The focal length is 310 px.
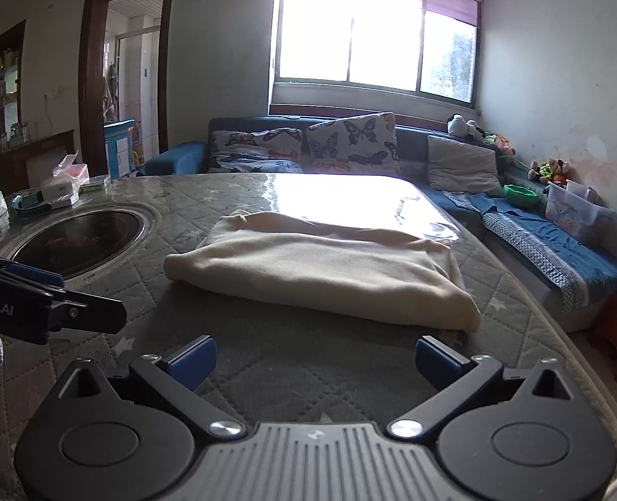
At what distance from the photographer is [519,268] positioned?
1304 millimetres

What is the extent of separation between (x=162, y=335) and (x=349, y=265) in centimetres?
18.1

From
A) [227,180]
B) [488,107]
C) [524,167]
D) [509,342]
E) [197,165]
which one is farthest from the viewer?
[488,107]

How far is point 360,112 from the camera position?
2.475 meters

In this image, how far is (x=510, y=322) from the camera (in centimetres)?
25.0

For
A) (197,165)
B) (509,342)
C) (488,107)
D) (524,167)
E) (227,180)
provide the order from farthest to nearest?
(488,107) → (524,167) → (197,165) → (227,180) → (509,342)

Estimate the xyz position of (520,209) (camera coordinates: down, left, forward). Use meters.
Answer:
(-0.287, -1.392, 1.676)

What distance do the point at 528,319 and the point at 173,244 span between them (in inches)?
16.37

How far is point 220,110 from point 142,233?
201.5 centimetres

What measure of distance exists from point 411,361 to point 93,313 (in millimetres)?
222

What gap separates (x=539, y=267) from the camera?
1.149m

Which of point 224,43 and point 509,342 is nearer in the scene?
point 509,342

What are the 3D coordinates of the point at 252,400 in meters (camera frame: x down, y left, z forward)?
(0.095, 0.036, 0.178)

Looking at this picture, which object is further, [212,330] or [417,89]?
[417,89]

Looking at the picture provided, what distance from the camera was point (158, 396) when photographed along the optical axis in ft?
0.216

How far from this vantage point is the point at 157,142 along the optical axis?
4353 millimetres

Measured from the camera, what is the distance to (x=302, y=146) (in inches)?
80.14

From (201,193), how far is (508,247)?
59.94 inches

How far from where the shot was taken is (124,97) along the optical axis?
3.563 metres

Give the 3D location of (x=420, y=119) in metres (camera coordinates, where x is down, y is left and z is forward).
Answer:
(-1.193, -0.998, 2.477)

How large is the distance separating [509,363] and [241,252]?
268 millimetres

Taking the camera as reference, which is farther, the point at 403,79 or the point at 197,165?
the point at 403,79

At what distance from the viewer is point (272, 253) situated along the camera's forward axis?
1.000ft
